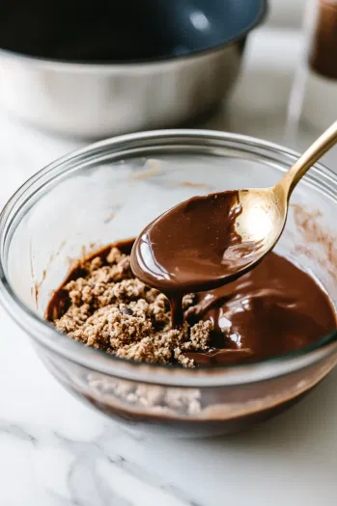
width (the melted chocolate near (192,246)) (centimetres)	3.9
